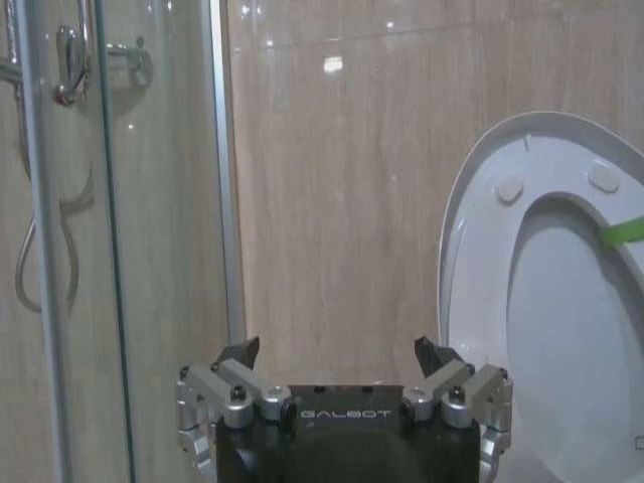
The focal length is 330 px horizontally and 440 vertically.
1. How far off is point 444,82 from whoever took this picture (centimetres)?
Seen from the camera, point 444,82 lies at a depth of 71.3 centimetres.
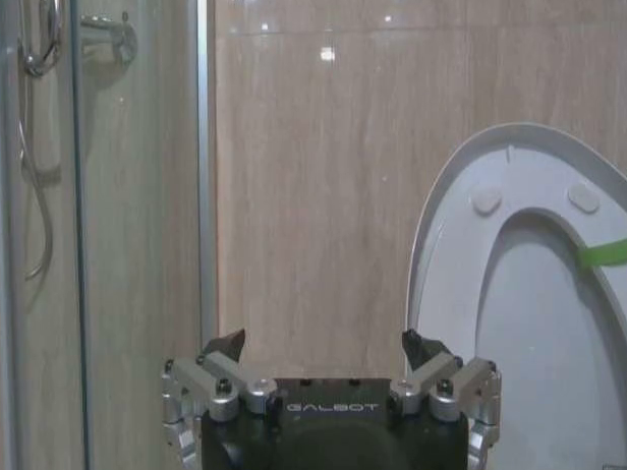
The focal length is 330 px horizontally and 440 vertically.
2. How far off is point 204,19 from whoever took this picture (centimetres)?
Seen from the camera, point 204,19 lies at a depth of 73.9 centimetres.
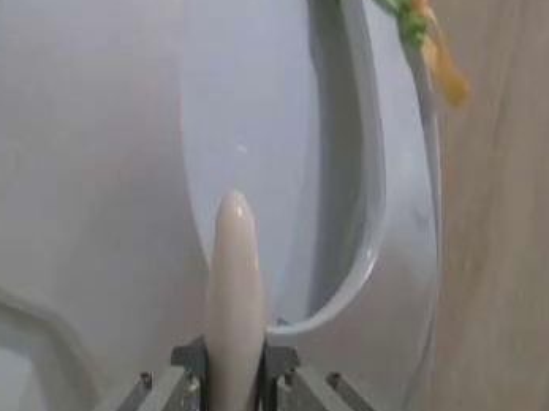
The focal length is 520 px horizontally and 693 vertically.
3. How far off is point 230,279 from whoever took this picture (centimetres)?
Seen from the camera, point 230,279 lies at a depth of 18.1 centimetres.
